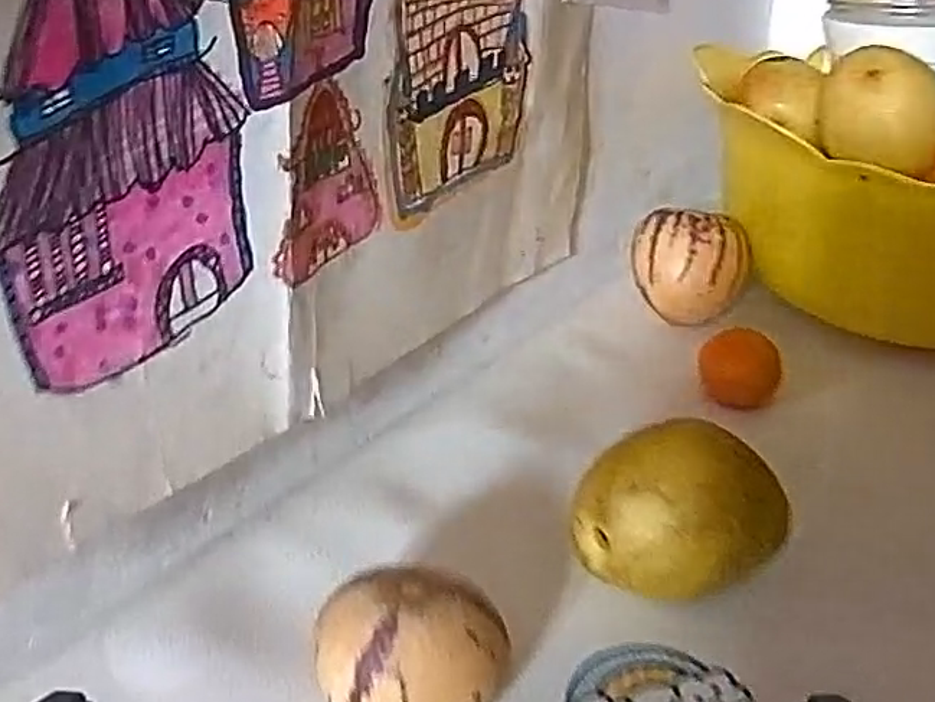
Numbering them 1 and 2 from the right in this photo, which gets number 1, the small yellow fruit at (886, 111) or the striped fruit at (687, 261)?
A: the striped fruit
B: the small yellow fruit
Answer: B
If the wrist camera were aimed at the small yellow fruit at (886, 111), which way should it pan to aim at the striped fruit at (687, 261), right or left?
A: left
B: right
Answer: A
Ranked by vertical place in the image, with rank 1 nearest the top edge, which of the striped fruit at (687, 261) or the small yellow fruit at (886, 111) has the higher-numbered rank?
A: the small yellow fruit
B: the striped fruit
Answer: B
